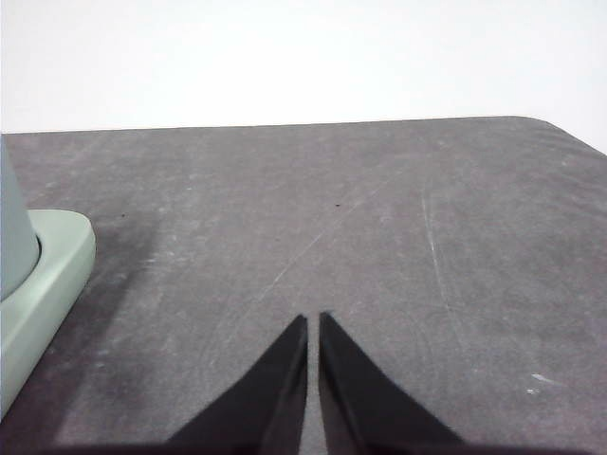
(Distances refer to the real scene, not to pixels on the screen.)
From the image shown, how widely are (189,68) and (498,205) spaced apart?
0.486m

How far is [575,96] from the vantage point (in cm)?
71.3

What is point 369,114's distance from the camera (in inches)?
27.96

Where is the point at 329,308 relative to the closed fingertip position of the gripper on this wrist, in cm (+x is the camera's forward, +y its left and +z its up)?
(20.0, -1.3, -3.3)

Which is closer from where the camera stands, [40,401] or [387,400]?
[387,400]

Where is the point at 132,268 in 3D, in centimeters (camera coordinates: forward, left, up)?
(36.7, 15.3, -3.6)

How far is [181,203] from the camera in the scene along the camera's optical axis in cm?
47.0

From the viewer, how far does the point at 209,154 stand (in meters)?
0.597

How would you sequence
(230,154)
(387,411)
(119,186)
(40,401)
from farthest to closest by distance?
1. (230,154)
2. (119,186)
3. (40,401)
4. (387,411)

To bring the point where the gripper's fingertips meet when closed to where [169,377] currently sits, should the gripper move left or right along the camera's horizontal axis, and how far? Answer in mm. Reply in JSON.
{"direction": "left", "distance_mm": 90}

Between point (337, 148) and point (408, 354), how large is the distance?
1.264ft

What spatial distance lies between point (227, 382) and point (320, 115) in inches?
20.71

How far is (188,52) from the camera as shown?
2.120 feet

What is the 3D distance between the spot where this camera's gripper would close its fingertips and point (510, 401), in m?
0.190

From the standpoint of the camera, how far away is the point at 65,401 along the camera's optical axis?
0.254 metres

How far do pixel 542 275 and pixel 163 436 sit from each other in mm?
308

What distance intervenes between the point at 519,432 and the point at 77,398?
25.5 centimetres

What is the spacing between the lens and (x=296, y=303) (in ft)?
1.075

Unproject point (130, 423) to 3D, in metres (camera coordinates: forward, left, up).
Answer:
(0.242, 0.102, -0.111)

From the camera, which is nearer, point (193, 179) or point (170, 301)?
point (170, 301)

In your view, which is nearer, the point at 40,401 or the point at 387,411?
the point at 387,411

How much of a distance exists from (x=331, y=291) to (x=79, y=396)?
183 mm

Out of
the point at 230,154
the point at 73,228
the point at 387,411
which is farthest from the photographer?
the point at 230,154

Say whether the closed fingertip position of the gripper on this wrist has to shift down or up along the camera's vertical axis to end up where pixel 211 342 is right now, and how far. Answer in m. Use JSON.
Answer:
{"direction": "down", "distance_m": 0.050}

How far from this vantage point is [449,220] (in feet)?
1.431

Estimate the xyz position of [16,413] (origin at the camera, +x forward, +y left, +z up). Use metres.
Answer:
(0.246, 0.170, -0.109)

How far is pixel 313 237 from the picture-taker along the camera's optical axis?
408 mm
